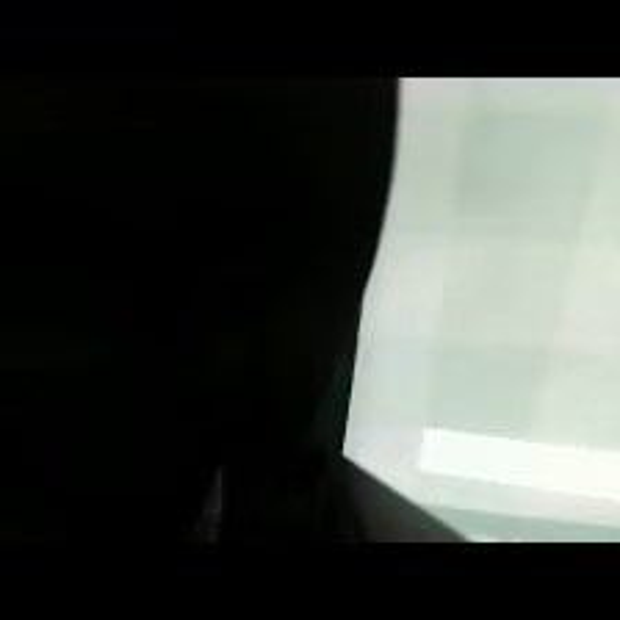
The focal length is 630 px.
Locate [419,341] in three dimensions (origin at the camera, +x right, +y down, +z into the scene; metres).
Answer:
(0.057, -0.001, 0.241)

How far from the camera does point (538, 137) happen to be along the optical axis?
0.201 metres

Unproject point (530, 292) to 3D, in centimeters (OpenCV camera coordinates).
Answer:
(9.3, -1.9, 22.5)

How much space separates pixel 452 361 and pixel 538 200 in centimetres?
6.6

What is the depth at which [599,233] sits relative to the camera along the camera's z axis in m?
0.213

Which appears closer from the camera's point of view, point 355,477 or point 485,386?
point 355,477

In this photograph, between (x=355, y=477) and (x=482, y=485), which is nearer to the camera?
(x=355, y=477)

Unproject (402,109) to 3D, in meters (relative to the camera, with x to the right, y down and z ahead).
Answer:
(0.043, -0.076, 0.203)

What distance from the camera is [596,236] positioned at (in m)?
0.213

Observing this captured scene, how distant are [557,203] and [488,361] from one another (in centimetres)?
6.2

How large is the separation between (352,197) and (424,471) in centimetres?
12.9

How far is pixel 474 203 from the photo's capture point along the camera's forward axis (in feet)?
0.703

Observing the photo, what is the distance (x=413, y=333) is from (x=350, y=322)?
0.026m

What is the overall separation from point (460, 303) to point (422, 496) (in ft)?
0.321

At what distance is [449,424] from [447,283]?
64mm

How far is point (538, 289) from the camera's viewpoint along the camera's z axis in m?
0.225

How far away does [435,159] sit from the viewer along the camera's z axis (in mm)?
209

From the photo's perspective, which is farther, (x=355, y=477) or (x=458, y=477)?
(x=458, y=477)

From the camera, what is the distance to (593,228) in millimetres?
212

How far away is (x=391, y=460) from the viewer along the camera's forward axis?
0.275 meters

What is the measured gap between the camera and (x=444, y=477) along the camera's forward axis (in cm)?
27.5
